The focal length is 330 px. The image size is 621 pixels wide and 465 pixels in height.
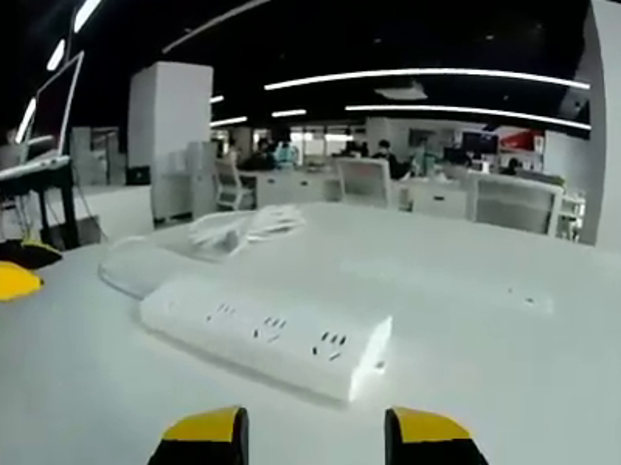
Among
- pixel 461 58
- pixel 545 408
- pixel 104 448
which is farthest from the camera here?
pixel 461 58

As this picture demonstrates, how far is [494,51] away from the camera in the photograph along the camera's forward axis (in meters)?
3.14

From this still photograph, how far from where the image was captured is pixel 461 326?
280 mm

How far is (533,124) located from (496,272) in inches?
200.41

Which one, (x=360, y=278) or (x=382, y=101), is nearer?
(x=360, y=278)

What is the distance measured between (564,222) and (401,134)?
11.433 ft

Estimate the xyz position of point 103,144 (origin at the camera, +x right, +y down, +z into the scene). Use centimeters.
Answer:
(-337.1, -153.2, 449.0)

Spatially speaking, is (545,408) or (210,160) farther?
(210,160)

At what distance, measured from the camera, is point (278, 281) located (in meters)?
0.39

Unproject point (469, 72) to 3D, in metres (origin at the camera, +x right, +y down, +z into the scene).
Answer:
(2.109, -2.251, 3.714)

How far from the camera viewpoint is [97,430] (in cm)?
13.8

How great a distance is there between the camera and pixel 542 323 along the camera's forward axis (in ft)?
0.91

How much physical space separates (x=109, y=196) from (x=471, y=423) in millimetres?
2206

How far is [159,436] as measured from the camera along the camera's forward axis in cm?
14.7

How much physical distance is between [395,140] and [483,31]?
2.44 m

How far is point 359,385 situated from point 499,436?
0.322ft

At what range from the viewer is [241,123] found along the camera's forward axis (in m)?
5.30

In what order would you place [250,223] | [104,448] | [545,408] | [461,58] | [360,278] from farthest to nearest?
[461,58] → [250,223] → [360,278] → [545,408] → [104,448]

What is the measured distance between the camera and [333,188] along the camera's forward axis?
107.76 inches

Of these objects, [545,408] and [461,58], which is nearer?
[545,408]

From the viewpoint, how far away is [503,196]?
1.30 meters

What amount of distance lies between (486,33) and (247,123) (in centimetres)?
393.2

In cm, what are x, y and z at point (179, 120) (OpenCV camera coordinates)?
(-197.0, -174.4, 450.8)
